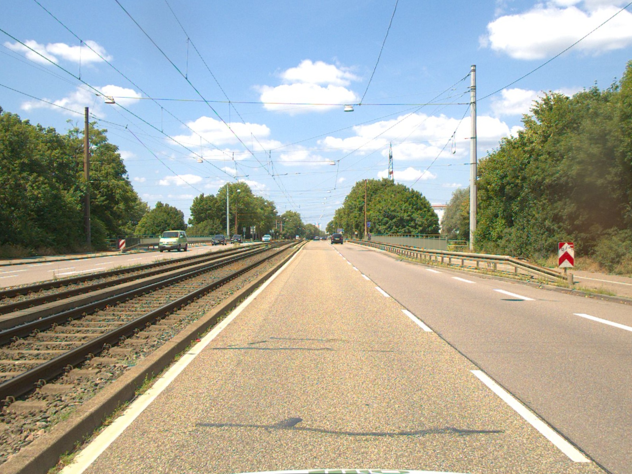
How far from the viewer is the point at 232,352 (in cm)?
810

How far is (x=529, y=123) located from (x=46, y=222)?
3573 centimetres

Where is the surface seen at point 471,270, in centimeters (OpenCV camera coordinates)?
(664, 137, 2713)

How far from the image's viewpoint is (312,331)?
979 cm

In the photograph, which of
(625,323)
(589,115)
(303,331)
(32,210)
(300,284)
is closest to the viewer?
(303,331)

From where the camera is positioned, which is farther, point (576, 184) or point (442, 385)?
point (576, 184)

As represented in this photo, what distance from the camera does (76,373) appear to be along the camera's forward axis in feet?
22.7

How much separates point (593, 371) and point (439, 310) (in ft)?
18.8

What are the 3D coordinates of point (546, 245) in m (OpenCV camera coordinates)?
(10.70, 0.36, 29.49)

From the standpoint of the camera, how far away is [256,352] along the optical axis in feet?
26.5

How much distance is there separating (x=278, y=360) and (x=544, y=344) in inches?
154

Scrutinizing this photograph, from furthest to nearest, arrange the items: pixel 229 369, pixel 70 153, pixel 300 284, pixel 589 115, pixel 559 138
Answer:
1. pixel 70 153
2. pixel 559 138
3. pixel 589 115
4. pixel 300 284
5. pixel 229 369

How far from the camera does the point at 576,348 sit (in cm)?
875

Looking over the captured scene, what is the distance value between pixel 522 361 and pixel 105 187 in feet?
188

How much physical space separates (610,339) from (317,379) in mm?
5225

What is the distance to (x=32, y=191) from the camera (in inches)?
1763

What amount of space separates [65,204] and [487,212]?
1272 inches

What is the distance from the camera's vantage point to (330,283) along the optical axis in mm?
19599

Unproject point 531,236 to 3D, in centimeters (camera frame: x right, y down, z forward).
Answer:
(1053, -3, 3101)

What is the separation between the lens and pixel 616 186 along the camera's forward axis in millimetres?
25026

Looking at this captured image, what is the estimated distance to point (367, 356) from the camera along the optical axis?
25.8 ft

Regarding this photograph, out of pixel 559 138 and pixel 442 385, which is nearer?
pixel 442 385

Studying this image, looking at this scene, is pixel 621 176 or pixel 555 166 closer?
pixel 621 176
